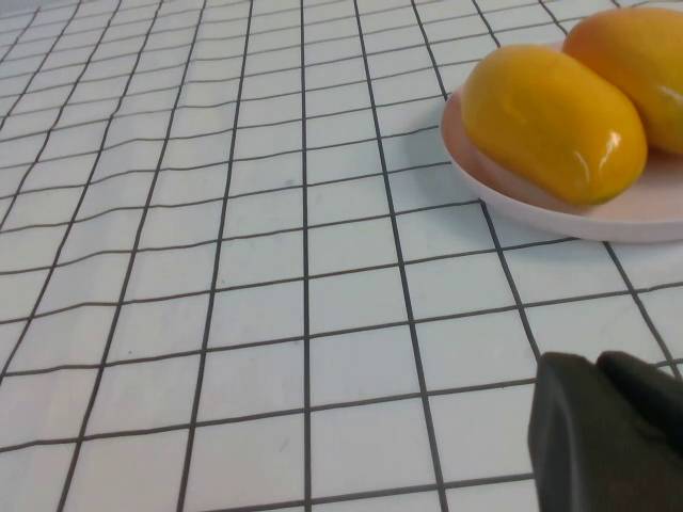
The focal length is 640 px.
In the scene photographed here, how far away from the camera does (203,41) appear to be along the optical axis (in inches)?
21.82

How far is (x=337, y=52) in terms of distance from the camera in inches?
19.60

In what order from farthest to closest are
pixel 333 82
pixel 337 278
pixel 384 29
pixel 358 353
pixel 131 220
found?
pixel 384 29 > pixel 333 82 > pixel 131 220 > pixel 337 278 > pixel 358 353

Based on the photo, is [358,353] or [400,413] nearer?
[400,413]

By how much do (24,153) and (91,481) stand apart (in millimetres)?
290

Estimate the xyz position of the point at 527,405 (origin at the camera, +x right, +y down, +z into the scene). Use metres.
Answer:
(0.072, 0.054, 0.246)

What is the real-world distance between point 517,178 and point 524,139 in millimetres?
27

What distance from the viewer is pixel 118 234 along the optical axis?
368 millimetres

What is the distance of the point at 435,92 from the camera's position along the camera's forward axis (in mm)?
431

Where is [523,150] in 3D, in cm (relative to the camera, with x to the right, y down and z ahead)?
(8.8, -5.4, 30.7)

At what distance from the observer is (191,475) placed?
0.248 meters

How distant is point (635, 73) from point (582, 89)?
1.41 inches

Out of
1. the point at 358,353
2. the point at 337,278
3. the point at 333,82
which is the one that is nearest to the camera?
the point at 358,353

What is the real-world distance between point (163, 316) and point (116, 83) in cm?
28.0

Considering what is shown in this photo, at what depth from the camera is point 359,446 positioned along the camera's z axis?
24.6cm

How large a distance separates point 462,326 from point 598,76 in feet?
0.476

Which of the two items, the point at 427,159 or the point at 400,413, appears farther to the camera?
the point at 427,159

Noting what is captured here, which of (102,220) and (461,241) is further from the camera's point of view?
(102,220)

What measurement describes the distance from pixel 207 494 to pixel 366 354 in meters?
0.085

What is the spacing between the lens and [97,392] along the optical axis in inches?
11.30

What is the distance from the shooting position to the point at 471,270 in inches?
11.99

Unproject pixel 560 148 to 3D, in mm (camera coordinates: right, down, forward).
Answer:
(101, -52, 293)

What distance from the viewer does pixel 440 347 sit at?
0.274 meters
